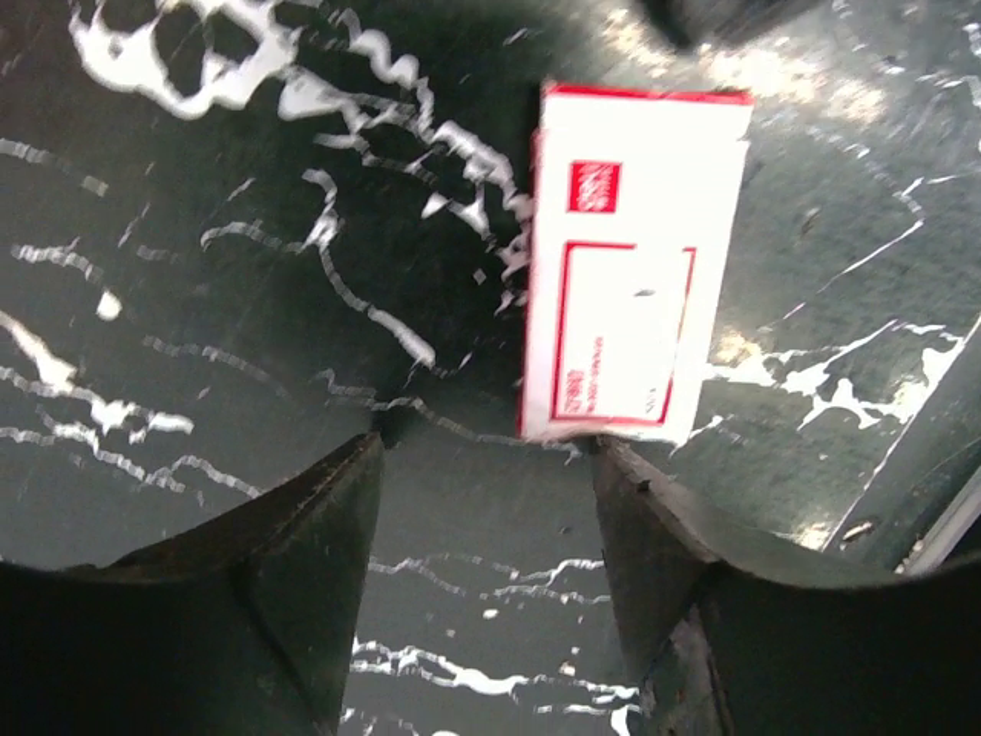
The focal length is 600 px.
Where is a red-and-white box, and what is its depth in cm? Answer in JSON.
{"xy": [638, 169], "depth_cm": 11.3}
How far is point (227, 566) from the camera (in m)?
0.070
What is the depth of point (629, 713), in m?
0.190
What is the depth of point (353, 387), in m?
0.149
